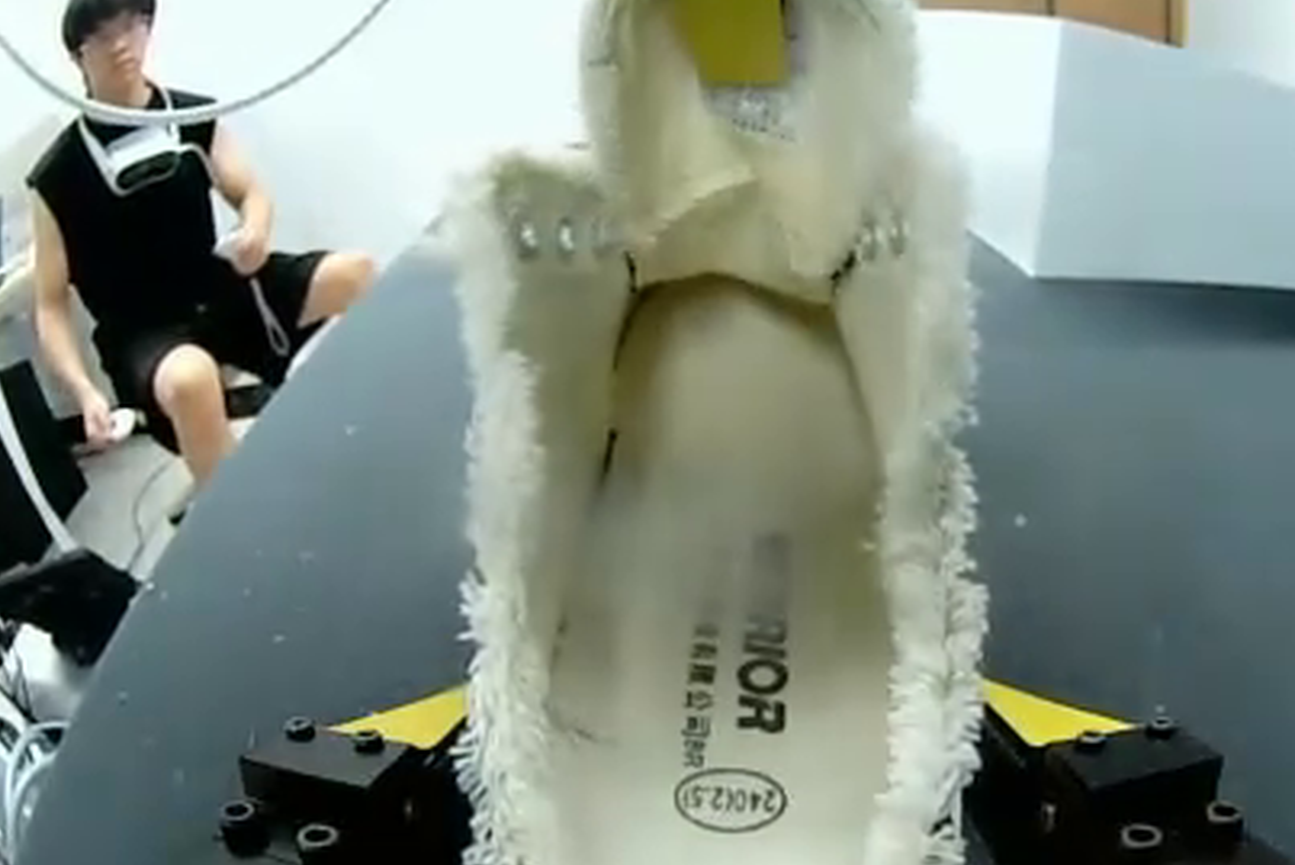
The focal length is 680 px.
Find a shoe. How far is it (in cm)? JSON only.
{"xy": [721, 596], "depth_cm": 12.7}
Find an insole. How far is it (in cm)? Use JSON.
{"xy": [721, 676], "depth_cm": 11.5}
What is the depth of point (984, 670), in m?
0.14
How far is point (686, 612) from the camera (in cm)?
12.4
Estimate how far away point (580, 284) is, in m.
0.14
